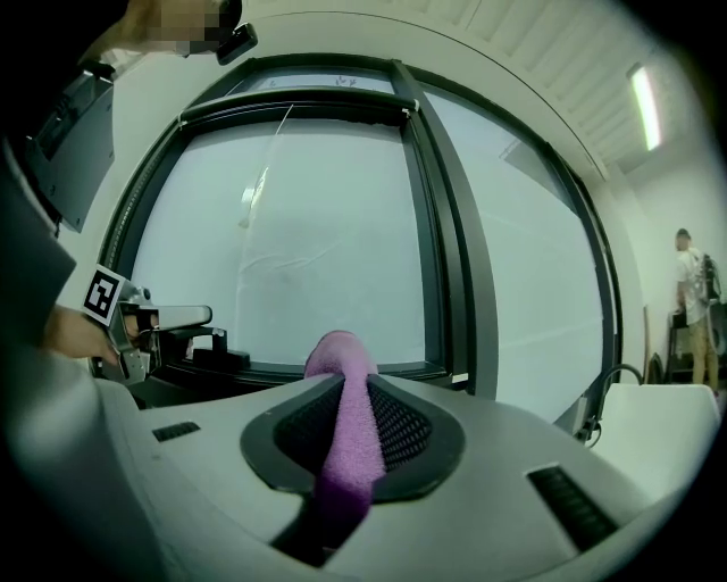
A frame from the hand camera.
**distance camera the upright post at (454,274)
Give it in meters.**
0.293

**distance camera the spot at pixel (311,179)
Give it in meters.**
0.376

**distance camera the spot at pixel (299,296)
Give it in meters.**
0.327

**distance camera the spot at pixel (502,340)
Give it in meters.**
0.400

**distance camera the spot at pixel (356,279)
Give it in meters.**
0.352

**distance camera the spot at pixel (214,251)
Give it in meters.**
0.309

